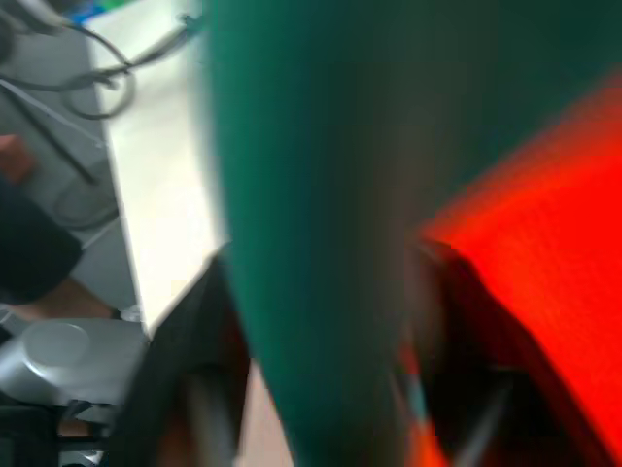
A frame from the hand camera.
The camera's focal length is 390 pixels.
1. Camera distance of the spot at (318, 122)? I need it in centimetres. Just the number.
6.4
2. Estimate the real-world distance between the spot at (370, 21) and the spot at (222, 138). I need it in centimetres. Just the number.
3.3
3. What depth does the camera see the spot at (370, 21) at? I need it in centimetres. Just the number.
6.7
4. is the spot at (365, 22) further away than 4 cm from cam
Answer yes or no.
yes
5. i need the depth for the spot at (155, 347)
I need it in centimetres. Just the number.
6.3
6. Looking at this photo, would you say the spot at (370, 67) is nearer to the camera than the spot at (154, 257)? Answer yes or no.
yes
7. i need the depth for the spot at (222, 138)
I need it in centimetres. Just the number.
6.4
